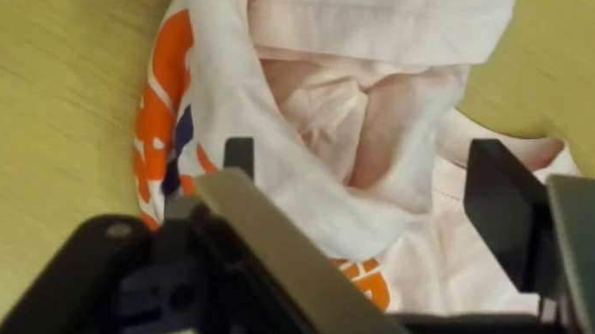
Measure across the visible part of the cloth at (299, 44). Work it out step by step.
Real span ≈ 14.8 cm
Opposite edges: (154, 50), (499, 37)
Span in pixels = √((499 - 154)² + (50 - 37)²) = 345 px
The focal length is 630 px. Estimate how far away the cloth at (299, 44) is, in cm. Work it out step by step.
Depth = focal length · real span / span in pixels = 630 · 14.8 / 345 = 27.0 cm
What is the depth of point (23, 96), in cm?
27.7
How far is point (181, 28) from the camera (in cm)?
26.6
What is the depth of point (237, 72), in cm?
23.4
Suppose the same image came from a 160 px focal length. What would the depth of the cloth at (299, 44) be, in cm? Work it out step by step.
Depth = focal length · real span / span in pixels = 160 · 14.8 / 345 = 6.9 cm
